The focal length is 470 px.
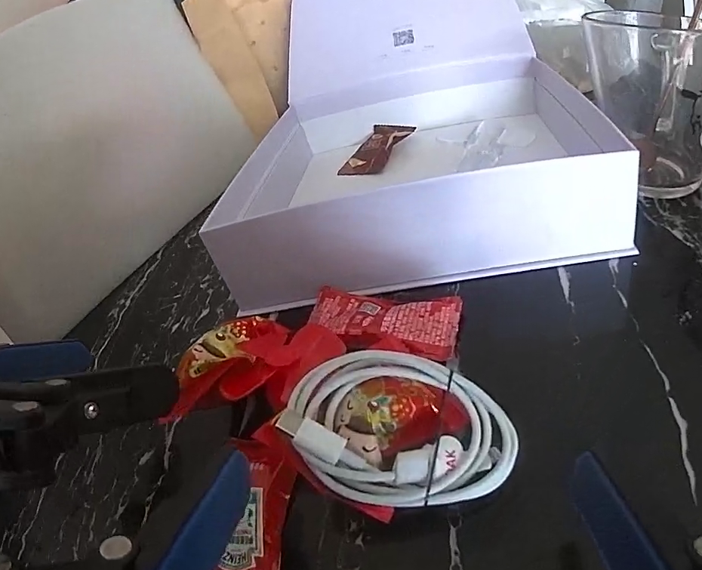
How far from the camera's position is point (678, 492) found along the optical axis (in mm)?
115

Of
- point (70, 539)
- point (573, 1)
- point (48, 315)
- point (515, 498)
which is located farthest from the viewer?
point (573, 1)

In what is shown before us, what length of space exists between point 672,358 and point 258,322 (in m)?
0.186

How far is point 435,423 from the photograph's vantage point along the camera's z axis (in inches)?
5.99

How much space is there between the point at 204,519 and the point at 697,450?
15.9 cm

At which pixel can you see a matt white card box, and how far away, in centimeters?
(414, 230), 22.0 centimeters

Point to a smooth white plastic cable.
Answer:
(407, 442)

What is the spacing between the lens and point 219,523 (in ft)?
0.299

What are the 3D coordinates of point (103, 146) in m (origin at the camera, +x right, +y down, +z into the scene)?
(-0.215, -0.121, 0.347)

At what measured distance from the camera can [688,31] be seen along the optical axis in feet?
0.533

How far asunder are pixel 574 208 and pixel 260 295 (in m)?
0.172

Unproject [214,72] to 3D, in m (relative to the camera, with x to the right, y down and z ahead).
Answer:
(-0.147, -0.222, 0.437)

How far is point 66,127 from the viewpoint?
31.7 centimetres

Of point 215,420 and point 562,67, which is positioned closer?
point 215,420

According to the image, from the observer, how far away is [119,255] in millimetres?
361

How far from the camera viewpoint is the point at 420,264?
231 mm

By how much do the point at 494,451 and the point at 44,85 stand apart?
1.326 feet

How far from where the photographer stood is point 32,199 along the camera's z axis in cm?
30.0

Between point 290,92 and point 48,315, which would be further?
point 290,92
